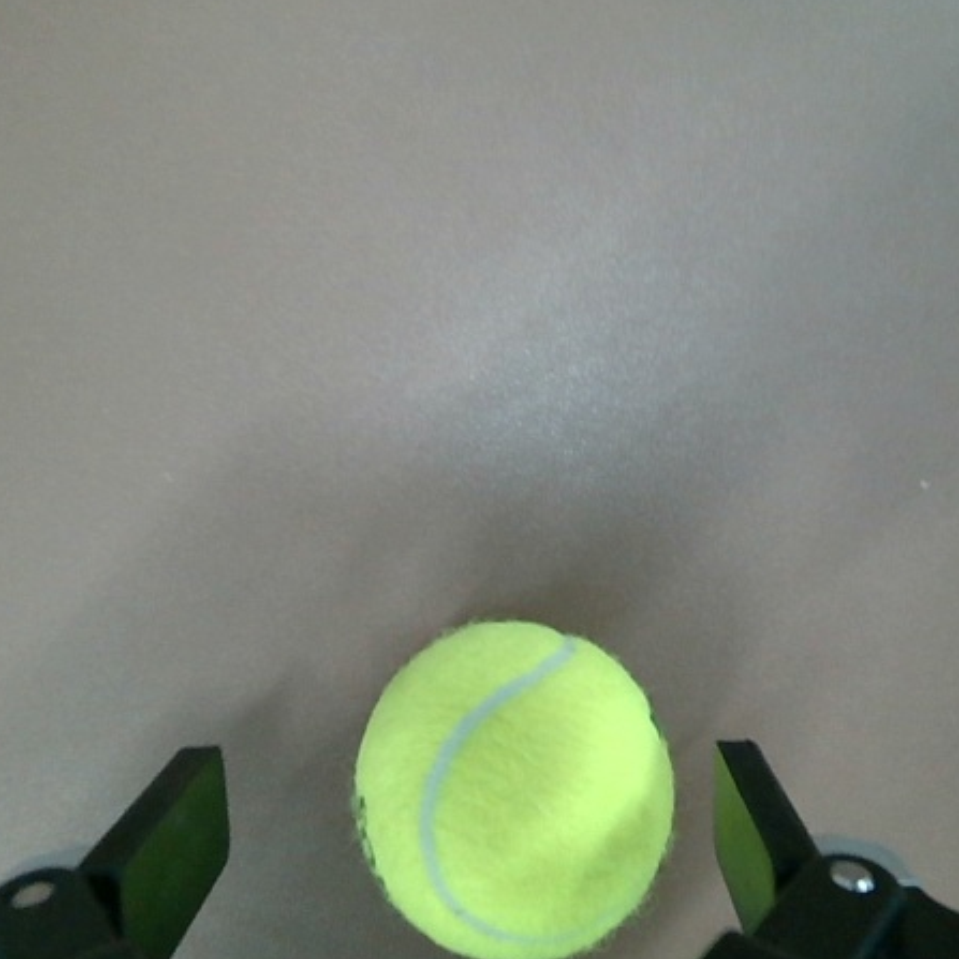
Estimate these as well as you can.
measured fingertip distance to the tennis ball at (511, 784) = 0.009 meters
